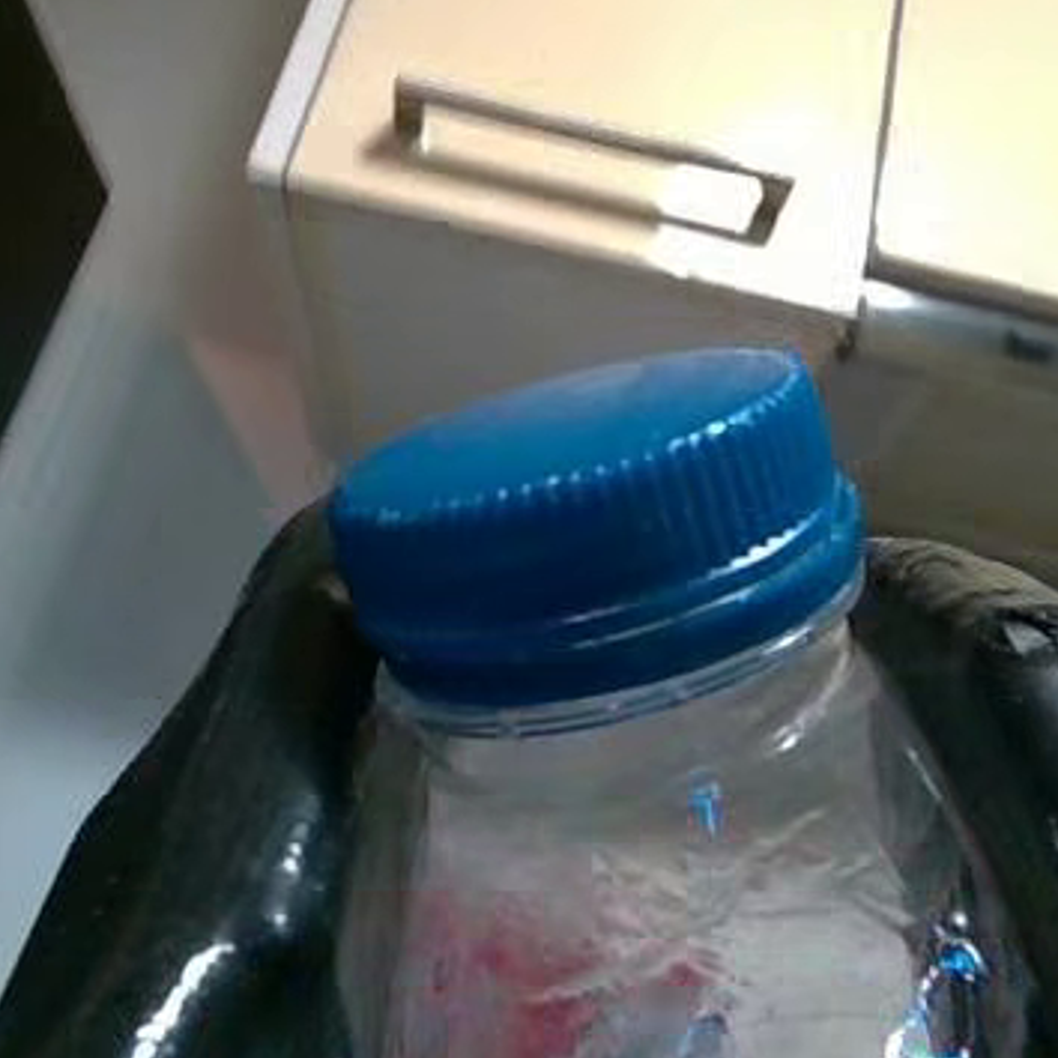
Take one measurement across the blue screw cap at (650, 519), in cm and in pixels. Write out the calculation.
Real size ≈ 3.0 cm
Opposite edges: (353, 594), (843, 472)
Size in pixels = √((843 - 353)² + (594 - 472)²) = 505 px
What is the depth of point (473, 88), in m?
0.56
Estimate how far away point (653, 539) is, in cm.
6.3
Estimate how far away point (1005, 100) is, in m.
0.59
